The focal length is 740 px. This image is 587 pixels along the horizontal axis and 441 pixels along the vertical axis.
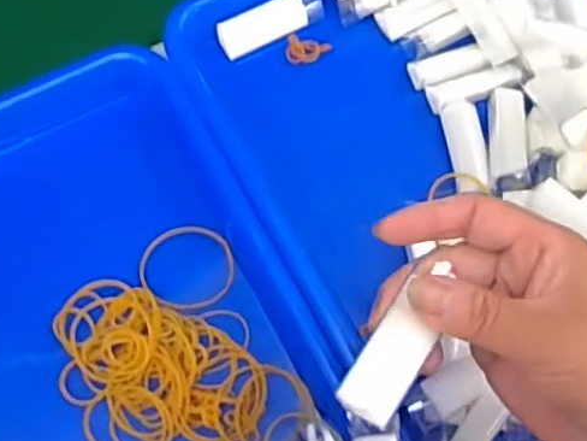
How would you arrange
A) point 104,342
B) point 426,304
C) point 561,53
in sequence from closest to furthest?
point 426,304 → point 104,342 → point 561,53

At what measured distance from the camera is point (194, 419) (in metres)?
0.38

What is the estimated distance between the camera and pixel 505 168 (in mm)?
430

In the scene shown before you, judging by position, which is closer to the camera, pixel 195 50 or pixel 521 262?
pixel 521 262

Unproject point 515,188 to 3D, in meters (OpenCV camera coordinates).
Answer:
(0.131, -0.019, 0.436)

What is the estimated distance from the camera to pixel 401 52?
46.6 centimetres

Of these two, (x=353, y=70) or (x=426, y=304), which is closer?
(x=426, y=304)

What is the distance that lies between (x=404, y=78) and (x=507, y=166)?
84mm

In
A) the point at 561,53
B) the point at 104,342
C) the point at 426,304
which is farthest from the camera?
the point at 561,53

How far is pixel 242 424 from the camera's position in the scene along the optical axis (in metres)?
0.38

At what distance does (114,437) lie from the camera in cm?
38.3

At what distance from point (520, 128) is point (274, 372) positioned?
20.0 centimetres

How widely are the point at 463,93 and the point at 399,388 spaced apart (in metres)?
0.23

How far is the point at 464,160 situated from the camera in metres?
0.43

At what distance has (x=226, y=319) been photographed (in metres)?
0.41

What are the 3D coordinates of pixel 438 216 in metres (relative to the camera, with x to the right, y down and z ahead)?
(0.058, -0.002, 0.294)

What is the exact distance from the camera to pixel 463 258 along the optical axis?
29.8 cm

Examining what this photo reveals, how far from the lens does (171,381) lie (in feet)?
1.26

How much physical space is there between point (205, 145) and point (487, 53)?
0.18 meters

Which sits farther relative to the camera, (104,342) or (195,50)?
(195,50)

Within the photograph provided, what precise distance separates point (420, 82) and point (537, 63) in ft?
0.22

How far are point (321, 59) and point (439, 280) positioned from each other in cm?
23.6

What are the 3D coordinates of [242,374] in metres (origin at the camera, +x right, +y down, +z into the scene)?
(-0.027, 0.083, 0.393)
